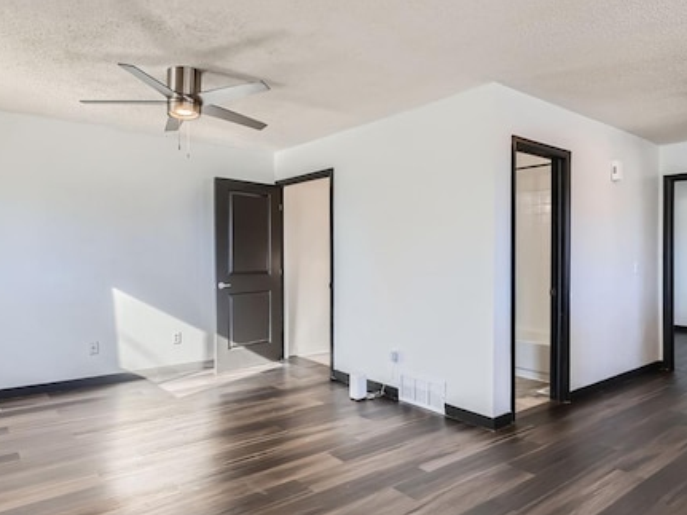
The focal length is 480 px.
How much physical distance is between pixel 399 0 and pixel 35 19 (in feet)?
6.15

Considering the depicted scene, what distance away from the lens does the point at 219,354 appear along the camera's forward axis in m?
5.03

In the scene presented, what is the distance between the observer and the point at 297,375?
5.06 m

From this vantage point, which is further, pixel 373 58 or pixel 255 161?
pixel 255 161

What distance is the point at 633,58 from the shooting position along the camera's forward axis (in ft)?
10.6

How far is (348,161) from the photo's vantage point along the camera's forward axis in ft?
15.7

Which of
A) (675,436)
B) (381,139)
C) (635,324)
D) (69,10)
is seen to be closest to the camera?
(69,10)

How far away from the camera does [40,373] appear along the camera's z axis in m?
4.09

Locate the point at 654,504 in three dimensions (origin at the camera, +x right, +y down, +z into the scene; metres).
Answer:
(1.53, 1.24, 2.61)

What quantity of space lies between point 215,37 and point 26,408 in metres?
3.29

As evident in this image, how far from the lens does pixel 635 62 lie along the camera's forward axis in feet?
10.9

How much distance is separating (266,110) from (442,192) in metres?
1.61

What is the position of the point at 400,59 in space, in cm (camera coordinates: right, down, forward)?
(34, -124, 309)

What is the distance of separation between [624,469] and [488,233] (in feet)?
5.36

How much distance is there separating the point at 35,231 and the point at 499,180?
3937mm

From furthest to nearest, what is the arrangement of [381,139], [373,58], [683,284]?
[683,284] → [381,139] → [373,58]

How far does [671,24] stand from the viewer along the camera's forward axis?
2.78m

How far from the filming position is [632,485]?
2818mm

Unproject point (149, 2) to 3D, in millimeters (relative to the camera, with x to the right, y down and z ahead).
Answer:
(-954, -1245, 2251)

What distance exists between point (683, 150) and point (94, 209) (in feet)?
20.3

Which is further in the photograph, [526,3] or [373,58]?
[373,58]

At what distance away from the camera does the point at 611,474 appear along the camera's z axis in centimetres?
295

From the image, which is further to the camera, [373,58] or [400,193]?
[400,193]
